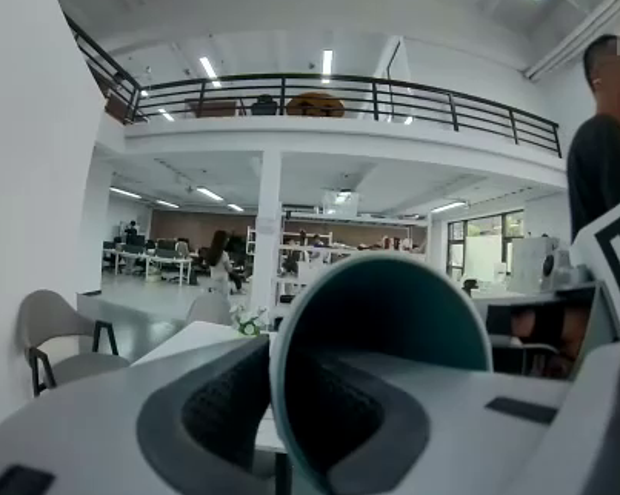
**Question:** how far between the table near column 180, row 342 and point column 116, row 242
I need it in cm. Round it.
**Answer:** about 659 cm

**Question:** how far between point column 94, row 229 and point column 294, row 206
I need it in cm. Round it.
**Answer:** about 511 cm

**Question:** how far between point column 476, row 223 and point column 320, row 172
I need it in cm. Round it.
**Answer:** about 480 cm

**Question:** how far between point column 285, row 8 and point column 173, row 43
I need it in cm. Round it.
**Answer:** about 344 cm

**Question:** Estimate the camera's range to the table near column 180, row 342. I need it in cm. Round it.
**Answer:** about 85 cm

